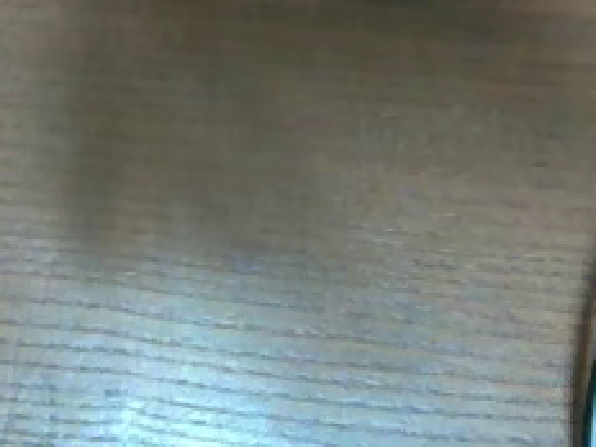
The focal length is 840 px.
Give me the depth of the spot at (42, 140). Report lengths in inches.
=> about 7.5 inches
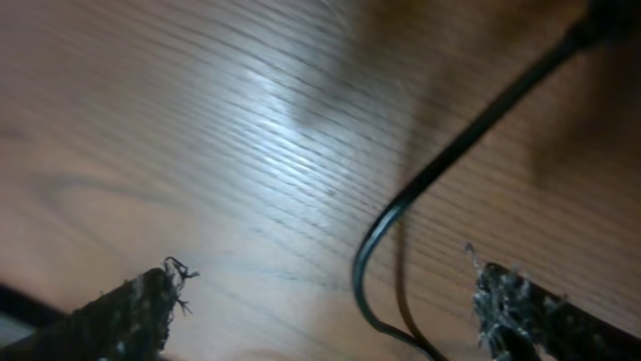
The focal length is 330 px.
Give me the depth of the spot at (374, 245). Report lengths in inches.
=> about 6.0 inches
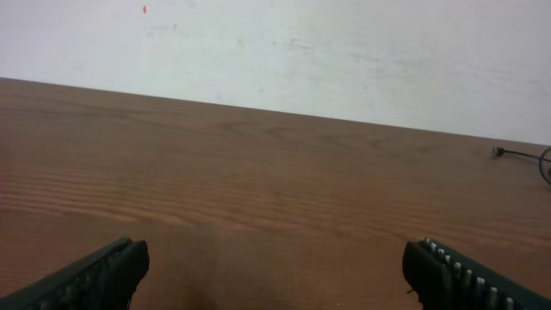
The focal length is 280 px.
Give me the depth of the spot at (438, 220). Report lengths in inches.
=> about 15.2 inches
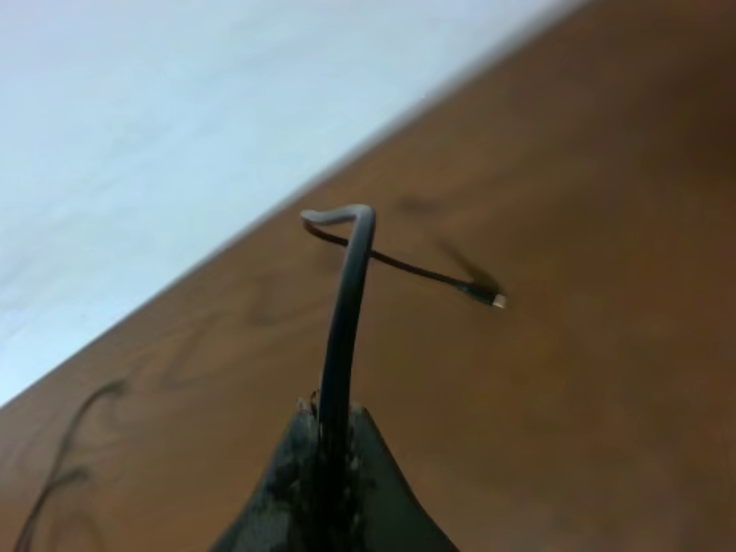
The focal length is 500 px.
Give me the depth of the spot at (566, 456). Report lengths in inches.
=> about 11.4 inches
